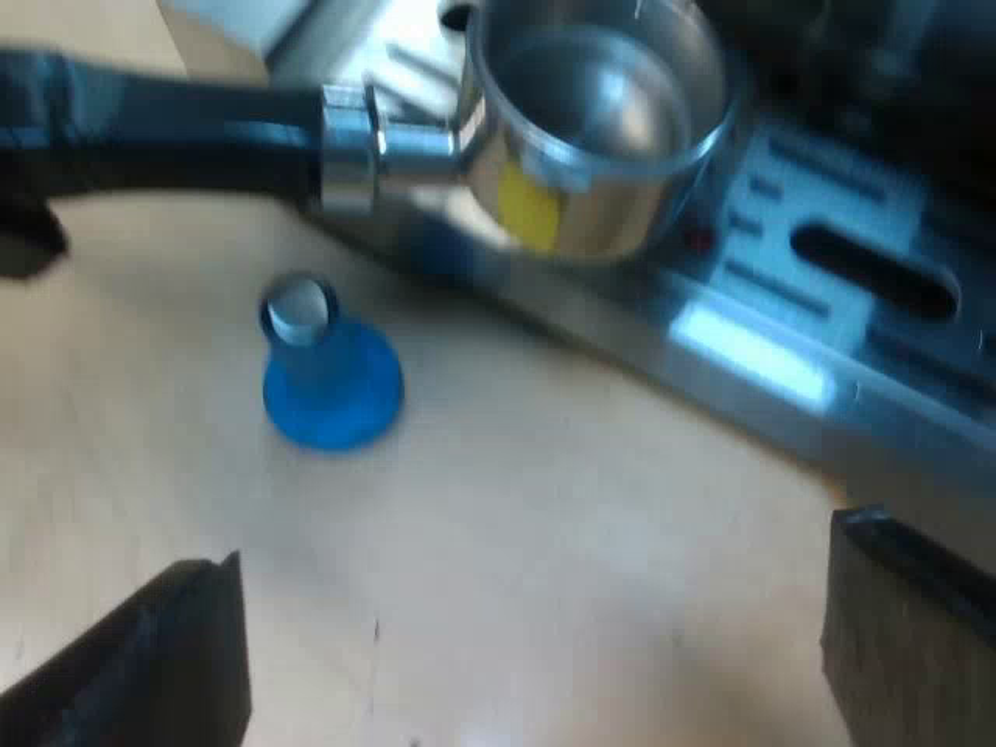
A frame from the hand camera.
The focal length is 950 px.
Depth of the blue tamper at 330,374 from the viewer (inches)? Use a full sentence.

The blue tamper at 330,374 is at a depth of 12.4 in.

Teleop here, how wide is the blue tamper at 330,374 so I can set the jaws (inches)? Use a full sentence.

The breadth of the blue tamper at 330,374 is about 1.9 in.

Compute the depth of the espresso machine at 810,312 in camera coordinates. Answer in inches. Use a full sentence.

The distance from the camera to the espresso machine at 810,312 comes out to 12.0 in.

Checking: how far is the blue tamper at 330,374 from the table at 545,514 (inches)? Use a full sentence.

The blue tamper at 330,374 and the table at 545,514 are 3.6 in apart.

